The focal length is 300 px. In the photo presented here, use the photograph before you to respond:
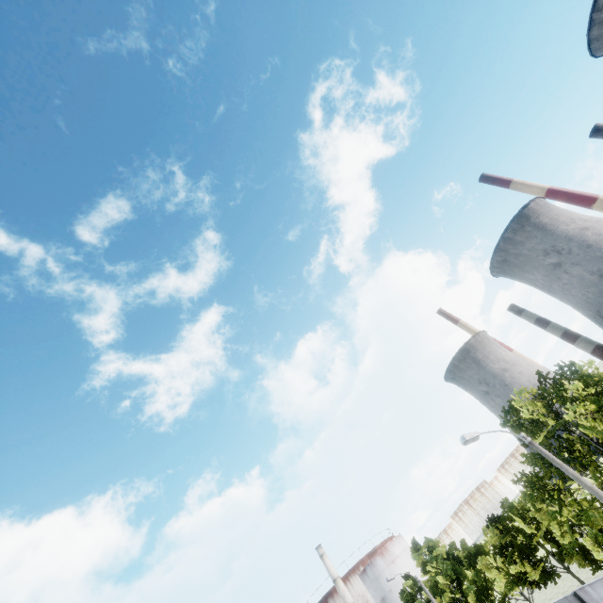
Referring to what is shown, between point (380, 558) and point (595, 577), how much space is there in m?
48.7

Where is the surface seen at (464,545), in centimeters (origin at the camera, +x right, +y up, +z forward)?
(2040, -3057, 3784)

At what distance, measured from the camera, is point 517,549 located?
21828 mm

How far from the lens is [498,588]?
24.4 metres

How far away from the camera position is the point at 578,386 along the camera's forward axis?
16.1 meters

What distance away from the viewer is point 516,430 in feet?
58.7

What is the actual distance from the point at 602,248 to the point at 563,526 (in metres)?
75.9

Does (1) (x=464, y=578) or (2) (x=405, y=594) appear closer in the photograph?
(1) (x=464, y=578)

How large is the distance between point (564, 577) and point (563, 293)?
6539 cm

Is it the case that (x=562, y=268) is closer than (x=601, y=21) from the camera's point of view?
No

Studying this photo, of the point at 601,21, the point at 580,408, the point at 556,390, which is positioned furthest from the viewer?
the point at 601,21

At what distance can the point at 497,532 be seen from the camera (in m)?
24.3

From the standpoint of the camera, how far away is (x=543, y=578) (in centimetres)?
2155

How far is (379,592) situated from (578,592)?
6556 centimetres

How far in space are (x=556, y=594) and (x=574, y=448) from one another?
2915 centimetres

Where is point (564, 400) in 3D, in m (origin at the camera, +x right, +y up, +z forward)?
(13.88, -5.24, 15.89)

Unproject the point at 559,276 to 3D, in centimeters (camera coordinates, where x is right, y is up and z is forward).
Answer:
(6453, 625, 7550)

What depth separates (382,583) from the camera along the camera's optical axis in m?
62.3

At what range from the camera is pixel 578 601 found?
15.2m

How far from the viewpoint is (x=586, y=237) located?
2813 inches

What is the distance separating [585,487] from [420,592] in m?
40.8

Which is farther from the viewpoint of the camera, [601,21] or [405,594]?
[601,21]

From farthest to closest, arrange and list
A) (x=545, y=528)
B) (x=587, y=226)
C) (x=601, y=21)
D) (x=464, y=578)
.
1. (x=587, y=226)
2. (x=601, y=21)
3. (x=464, y=578)
4. (x=545, y=528)
